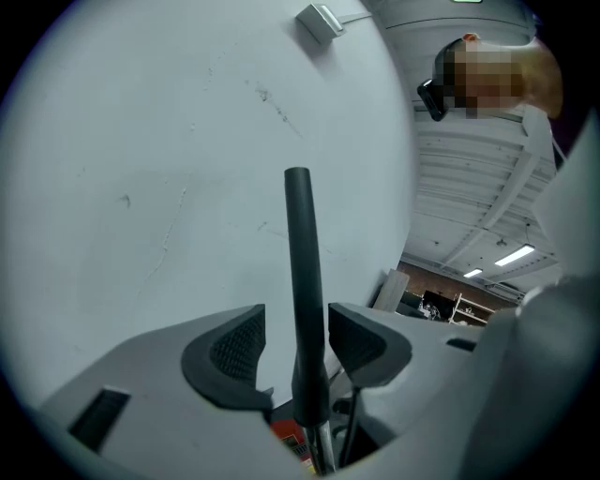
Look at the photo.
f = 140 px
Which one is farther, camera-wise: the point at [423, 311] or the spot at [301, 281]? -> The point at [423, 311].
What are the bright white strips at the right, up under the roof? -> Ceiling lights
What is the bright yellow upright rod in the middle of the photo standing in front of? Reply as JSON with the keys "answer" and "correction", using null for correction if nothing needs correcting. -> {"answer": "a pale wall", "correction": "The upright rod is black, not bright yellow."}
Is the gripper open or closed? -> The gripper is open, with a gap between its two pads.
